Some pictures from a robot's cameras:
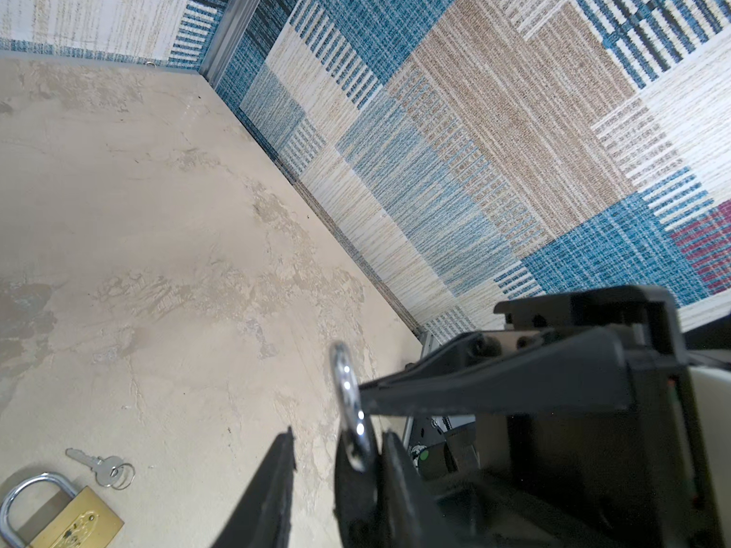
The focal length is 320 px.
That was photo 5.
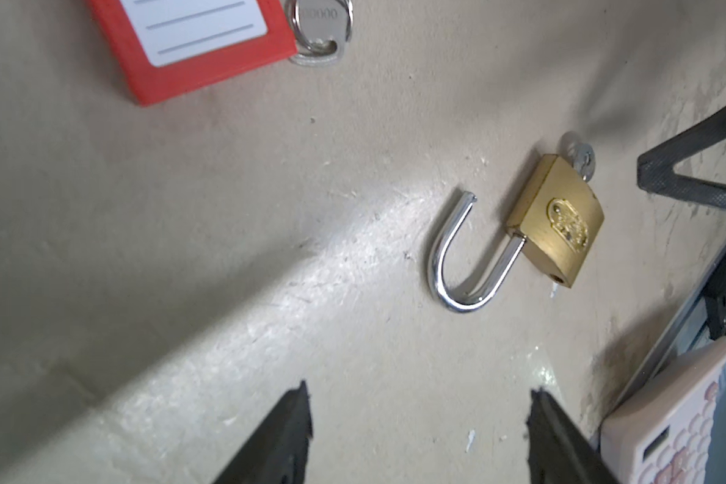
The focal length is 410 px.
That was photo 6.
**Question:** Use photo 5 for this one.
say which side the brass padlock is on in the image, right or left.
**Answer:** Left.

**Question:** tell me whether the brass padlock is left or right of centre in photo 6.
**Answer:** Right.

